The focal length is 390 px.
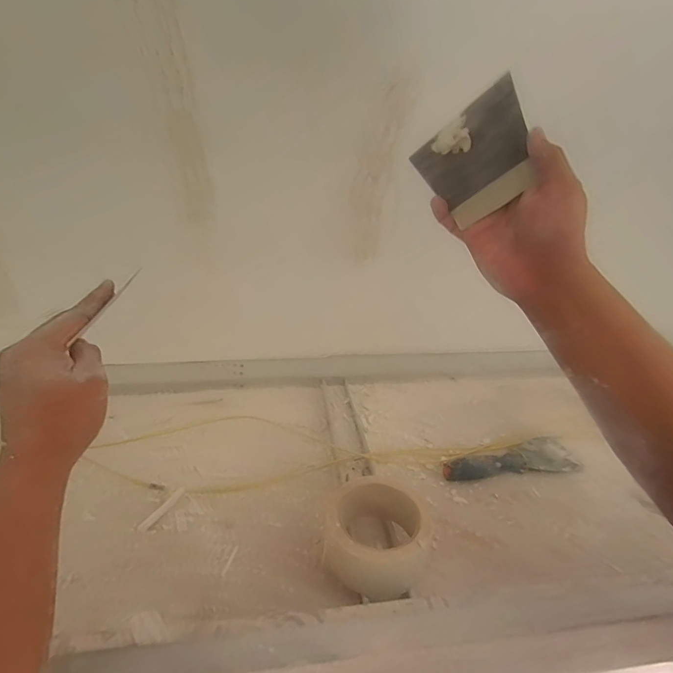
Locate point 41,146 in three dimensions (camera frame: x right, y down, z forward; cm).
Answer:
(-48.2, -31.1, 63.3)

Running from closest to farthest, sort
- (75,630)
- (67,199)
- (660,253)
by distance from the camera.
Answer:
1. (75,630)
2. (67,199)
3. (660,253)

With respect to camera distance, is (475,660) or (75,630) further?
(75,630)

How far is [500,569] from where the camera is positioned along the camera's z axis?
0.42m

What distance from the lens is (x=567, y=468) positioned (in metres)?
0.58

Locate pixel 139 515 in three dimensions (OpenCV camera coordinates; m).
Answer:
(-0.240, 0.218, 0.476)

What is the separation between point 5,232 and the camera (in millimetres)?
620

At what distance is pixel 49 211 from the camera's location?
25.82 inches

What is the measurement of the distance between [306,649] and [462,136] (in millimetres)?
456

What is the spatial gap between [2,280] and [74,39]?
0.42 meters

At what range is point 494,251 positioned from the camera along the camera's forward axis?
35.7cm

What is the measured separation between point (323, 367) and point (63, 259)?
49.8cm

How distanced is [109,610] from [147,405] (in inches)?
14.99

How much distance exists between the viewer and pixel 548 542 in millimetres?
467

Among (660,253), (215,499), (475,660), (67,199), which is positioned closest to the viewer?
(475,660)

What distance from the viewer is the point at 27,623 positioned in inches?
9.25

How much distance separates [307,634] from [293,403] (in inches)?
16.87

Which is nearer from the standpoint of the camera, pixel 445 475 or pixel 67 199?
pixel 445 475

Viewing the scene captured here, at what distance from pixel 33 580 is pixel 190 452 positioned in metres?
0.34

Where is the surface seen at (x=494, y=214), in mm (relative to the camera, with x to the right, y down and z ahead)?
(151, -117, 378)

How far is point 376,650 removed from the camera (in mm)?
295

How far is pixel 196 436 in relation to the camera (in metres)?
0.62

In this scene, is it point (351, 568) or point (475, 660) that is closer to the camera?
point (475, 660)
